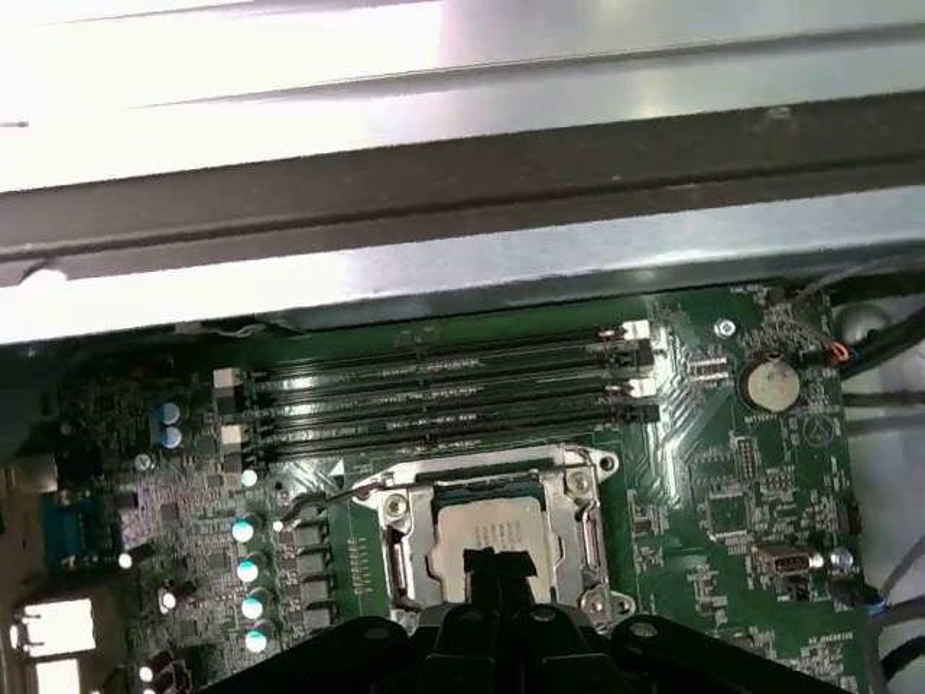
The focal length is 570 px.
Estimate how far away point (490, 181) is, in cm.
7.1
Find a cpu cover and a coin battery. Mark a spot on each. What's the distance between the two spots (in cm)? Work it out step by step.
Cpu cover: pixel (398, 547), depth ≈ 21.3 cm
Coin battery: pixel (769, 382), depth ≈ 21.6 cm
Difference in the image plane ≈ 15.4 cm
Depth difference = 21.6 − 21.3 = 0.3 cm
Total distance = √(difference in the image plane² + depth difference²) = √(15.4² + 0.3²) = 15.4 cm
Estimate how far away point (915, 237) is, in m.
0.07
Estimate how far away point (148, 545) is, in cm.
21.7
